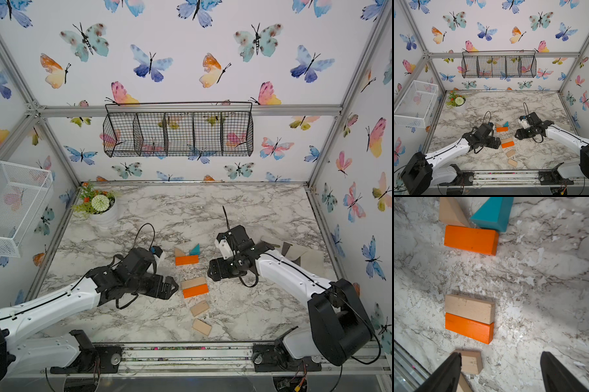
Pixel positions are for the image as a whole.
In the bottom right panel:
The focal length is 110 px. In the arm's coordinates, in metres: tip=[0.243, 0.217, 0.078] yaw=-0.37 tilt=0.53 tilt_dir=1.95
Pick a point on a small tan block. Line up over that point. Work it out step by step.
Small tan block: at (472, 363)
Spot straight below the gripper: (517, 329)
Error right in the image ≈ -0.070 m
Error up in the image ≈ -0.060 m
Image right, in the arm's axes = (cos(yaw), sin(yaw)) = (cos(-0.37), sin(-0.37)) = (0.932, -0.362)
Image up, in the arm's axes = (-sin(yaw), cos(yaw)) = (0.362, 0.932)
Move = error right * image right + error up * image up = -0.070 * (0.932, -0.362) + (-0.060) * (0.362, 0.932) = (-0.087, -0.031) m
Target = tip + move = (0.243, 0.217) + (-0.087, -0.031) = (0.156, 0.186) m
Length of the move = sqrt((-0.087)^2 + (-0.031)^2) = 0.092 m
Lined up before moving (within 0.02 m)? 0.092 >= 0.02, so no
